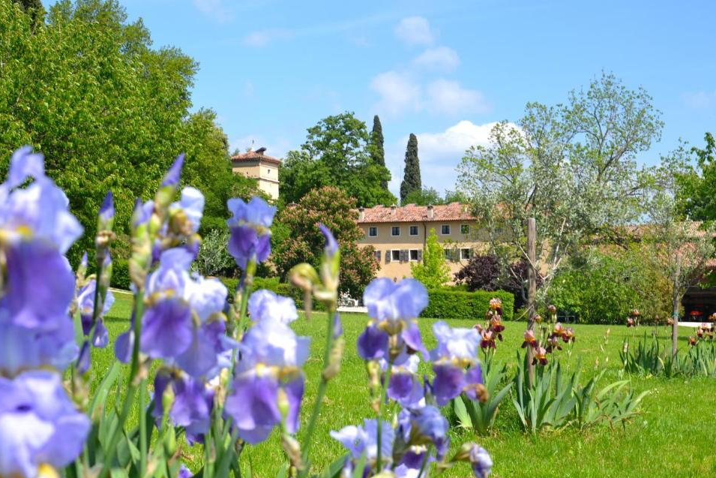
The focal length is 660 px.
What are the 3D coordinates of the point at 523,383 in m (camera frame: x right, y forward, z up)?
(1.43, 5.69, -1.24)

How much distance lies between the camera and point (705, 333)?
366 inches

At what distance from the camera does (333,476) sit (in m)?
1.77

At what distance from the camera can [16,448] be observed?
661mm

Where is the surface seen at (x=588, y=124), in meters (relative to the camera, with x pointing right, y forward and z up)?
(11.42, 32.44, 5.67)

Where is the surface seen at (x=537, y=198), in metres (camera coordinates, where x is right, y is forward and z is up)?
(3.16, 11.56, 0.71)

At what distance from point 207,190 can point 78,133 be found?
1679 centimetres

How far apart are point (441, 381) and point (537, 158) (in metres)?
11.7

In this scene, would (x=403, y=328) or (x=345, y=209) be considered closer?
(x=403, y=328)

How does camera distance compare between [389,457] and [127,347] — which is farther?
[389,457]

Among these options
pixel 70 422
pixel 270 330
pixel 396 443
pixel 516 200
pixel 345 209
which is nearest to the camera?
pixel 70 422

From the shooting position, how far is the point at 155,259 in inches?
48.9

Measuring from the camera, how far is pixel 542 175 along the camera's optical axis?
464 inches

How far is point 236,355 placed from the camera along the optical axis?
58.5 inches

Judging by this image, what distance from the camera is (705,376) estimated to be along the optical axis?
982cm

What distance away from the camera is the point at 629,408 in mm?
6063

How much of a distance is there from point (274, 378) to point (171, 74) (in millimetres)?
28622

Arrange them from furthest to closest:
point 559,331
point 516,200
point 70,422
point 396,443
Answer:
point 516,200, point 559,331, point 396,443, point 70,422

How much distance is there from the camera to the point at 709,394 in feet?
28.5

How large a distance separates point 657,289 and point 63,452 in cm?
2696

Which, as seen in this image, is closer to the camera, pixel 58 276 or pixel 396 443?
pixel 58 276

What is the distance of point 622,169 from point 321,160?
59.4 ft

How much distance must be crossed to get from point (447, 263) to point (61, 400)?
42.1 metres
